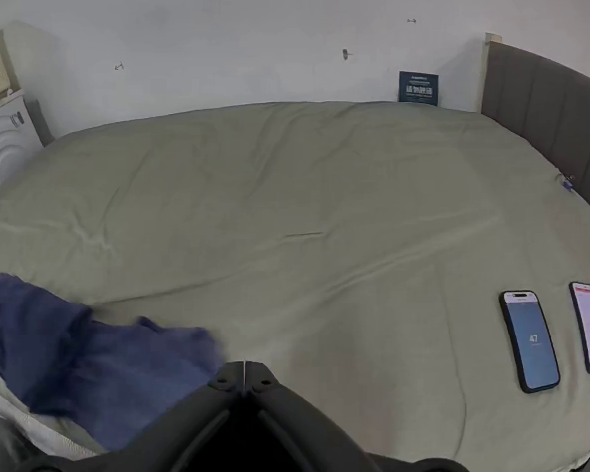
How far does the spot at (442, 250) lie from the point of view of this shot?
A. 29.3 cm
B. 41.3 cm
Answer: B
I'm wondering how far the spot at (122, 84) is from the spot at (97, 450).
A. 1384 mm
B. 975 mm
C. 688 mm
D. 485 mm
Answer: A
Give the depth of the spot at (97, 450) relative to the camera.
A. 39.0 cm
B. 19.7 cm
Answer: B
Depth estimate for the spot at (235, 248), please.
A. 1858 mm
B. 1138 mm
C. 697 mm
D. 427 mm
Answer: D
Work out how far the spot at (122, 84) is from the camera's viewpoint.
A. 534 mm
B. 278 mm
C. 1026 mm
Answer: C
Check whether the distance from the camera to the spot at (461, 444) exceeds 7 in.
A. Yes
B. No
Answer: A
